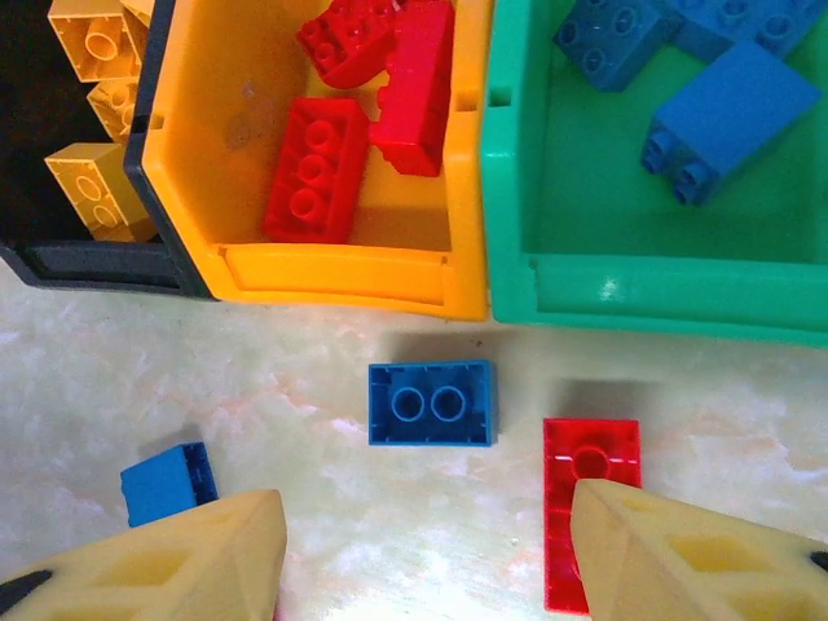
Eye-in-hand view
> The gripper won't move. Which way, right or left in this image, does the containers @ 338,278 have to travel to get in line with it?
Right
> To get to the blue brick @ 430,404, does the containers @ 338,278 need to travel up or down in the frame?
Down
